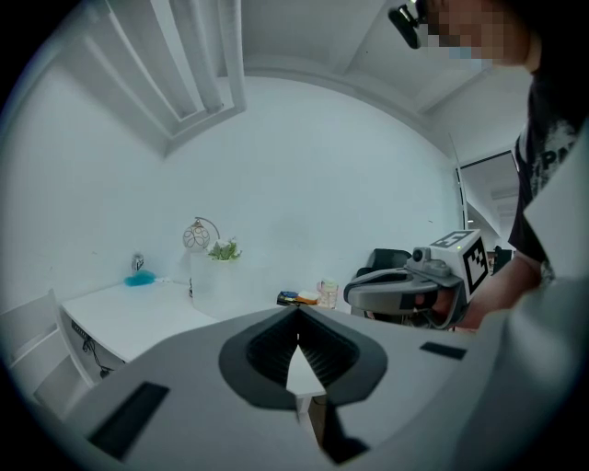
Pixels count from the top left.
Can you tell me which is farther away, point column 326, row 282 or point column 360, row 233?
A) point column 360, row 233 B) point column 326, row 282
A
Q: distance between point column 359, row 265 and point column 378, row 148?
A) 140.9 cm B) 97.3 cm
B
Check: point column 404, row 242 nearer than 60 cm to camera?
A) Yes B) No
B
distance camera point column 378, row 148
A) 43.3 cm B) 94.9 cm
B
